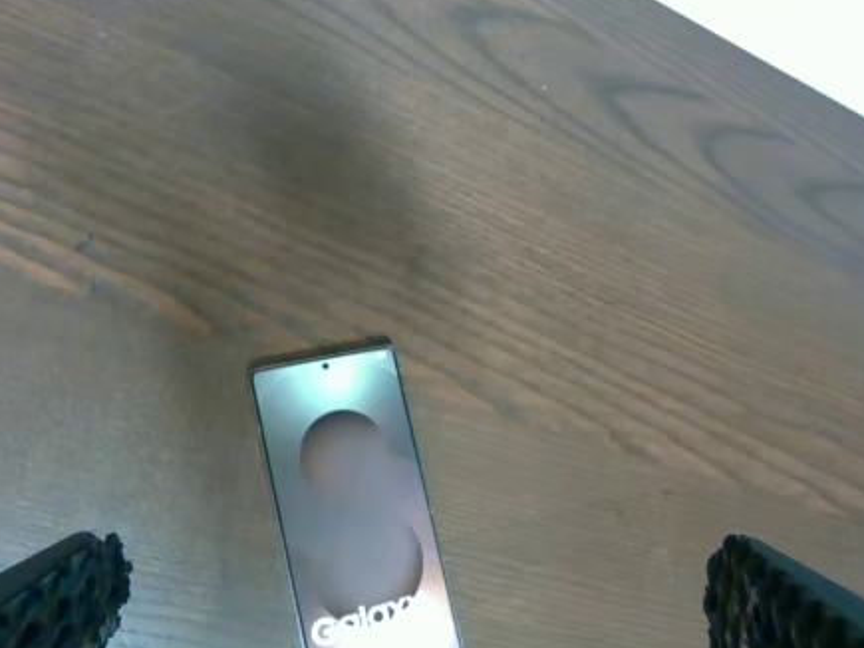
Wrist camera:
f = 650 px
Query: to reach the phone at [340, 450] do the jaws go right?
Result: No
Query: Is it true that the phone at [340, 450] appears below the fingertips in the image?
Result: No
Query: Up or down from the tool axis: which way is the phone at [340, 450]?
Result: Down
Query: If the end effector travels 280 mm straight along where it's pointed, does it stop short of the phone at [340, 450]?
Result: No
